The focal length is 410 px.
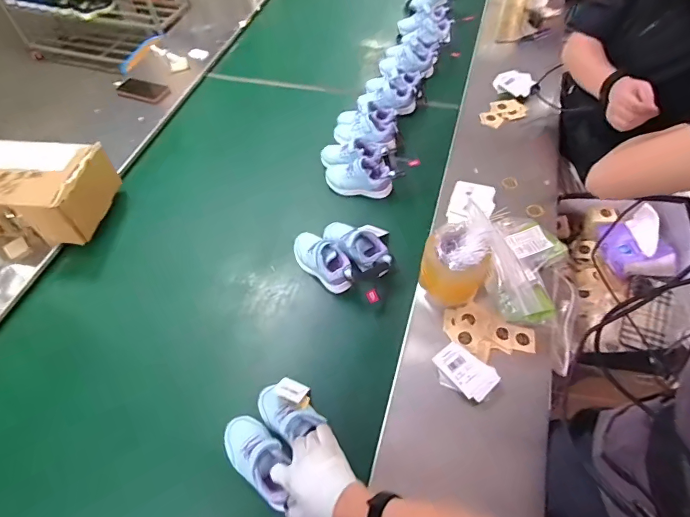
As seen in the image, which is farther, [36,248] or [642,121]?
[36,248]

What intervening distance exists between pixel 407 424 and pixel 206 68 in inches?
43.38

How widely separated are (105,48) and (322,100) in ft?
5.966

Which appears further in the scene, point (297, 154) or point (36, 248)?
point (297, 154)

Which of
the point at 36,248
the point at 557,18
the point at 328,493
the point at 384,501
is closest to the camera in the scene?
the point at 384,501

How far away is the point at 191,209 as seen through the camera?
1.130 meters

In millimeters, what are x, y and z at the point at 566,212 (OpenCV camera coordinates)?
(500, -103, 956)

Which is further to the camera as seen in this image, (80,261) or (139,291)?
(139,291)

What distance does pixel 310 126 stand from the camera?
125.9cm

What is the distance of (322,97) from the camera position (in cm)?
123.4

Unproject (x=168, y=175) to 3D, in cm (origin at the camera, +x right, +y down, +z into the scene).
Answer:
(-47.7, -22.3, 108.4)

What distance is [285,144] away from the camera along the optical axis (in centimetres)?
125.3

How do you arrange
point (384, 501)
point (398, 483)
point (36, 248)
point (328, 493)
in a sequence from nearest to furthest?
point (384, 501), point (328, 493), point (398, 483), point (36, 248)

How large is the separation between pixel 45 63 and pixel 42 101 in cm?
20.4

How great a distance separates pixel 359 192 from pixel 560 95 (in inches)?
23.65

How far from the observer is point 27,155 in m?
0.869

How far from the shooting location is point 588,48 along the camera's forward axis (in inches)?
34.04

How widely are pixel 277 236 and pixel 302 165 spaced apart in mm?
236

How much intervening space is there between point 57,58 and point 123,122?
1.747 meters

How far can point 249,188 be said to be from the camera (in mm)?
1233

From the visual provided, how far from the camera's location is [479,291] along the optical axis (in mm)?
748

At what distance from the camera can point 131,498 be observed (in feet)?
2.686

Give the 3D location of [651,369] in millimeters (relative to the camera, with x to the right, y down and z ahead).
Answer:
(541, 197, 754)
